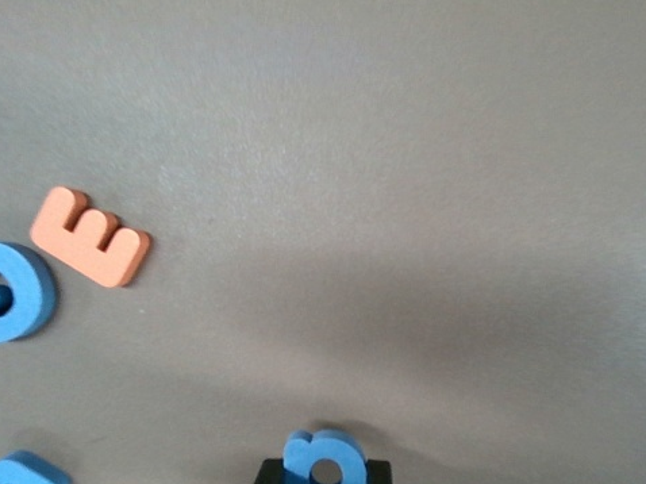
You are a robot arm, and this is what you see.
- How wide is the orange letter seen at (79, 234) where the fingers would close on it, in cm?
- 2 cm
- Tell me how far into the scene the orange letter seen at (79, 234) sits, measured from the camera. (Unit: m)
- 0.16 m
